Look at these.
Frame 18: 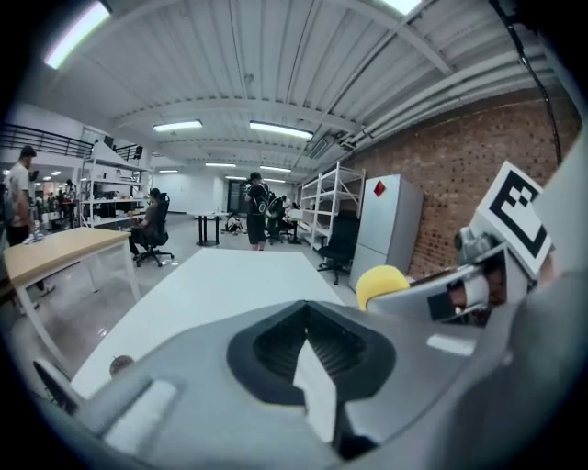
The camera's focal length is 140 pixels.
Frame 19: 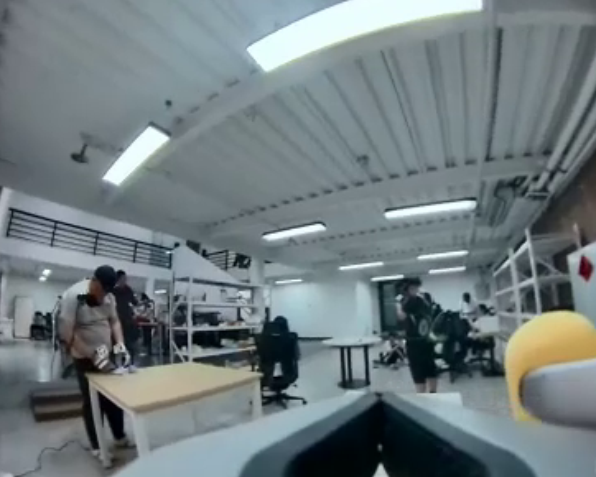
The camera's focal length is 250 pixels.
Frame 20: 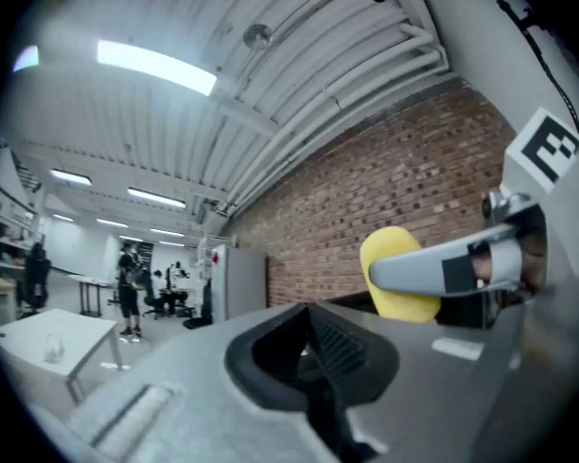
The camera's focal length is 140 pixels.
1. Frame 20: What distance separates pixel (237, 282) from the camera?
~1.34 m
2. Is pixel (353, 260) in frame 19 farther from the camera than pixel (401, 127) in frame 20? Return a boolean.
true
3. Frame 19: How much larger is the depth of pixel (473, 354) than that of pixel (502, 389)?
~1.20 m
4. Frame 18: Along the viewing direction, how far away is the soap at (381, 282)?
~0.12 m
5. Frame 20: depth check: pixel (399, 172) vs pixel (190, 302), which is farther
pixel (190, 302)
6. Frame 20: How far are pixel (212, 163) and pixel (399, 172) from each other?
~2.28 m
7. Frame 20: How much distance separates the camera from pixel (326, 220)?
~1.15 m
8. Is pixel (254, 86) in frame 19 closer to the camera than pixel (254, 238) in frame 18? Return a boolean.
true
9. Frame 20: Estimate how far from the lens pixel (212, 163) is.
~1.88 m
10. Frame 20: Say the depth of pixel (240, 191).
~2.16 m
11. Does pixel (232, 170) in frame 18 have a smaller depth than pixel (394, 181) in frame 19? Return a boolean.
false
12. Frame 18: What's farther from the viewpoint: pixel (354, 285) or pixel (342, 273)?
pixel (342, 273)
